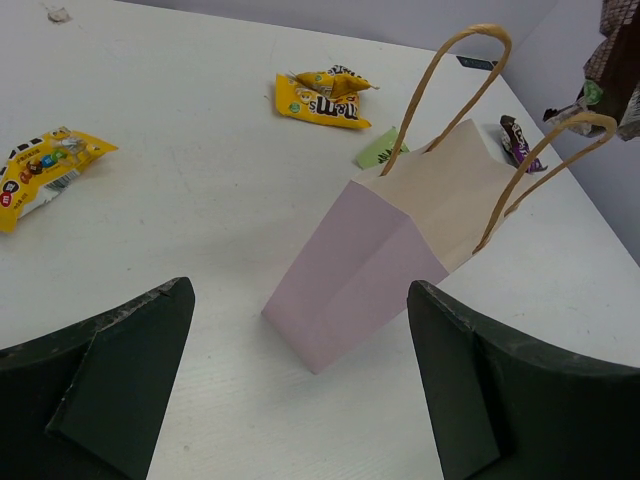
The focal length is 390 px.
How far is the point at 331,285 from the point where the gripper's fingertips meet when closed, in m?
0.146

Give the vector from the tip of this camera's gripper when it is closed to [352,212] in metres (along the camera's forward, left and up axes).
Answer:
(0.098, -0.031, 0.036)

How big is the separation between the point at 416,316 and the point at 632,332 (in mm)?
642

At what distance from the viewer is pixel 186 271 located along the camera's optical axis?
381mm

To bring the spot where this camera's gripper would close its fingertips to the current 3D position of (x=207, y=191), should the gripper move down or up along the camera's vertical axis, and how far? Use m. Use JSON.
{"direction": "up", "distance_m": 0.075}

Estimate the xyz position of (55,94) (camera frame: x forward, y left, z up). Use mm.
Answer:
(424, 281, 163)

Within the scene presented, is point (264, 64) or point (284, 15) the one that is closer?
point (264, 64)

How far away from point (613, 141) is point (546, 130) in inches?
5.19

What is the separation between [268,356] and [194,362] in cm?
6.7

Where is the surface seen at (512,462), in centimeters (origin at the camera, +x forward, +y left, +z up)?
(7.4, -3.8, -4.2)

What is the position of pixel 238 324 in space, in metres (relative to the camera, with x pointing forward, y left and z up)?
(0.374, 0.070, -0.077)

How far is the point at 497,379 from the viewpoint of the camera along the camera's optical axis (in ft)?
0.252

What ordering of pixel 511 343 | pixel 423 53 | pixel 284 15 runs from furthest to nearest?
pixel 423 53 > pixel 284 15 > pixel 511 343

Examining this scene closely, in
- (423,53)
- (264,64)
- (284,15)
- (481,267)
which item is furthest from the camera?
(423,53)

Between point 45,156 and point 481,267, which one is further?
point 481,267

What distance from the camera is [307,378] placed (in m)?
0.372

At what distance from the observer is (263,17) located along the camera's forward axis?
0.635m

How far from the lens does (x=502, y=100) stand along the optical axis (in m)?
0.805

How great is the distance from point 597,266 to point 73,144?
0.753m

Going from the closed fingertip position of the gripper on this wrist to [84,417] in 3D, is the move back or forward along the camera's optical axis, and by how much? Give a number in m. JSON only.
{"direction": "back", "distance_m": 0.068}

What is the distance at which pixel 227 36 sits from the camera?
0.579 metres

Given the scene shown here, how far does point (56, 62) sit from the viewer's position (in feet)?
1.461

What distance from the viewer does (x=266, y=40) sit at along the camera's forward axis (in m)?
0.609

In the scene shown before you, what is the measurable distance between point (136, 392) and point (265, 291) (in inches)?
11.67

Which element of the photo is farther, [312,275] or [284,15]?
[284,15]

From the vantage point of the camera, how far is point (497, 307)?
0.508 metres

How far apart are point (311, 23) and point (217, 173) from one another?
38.7 cm
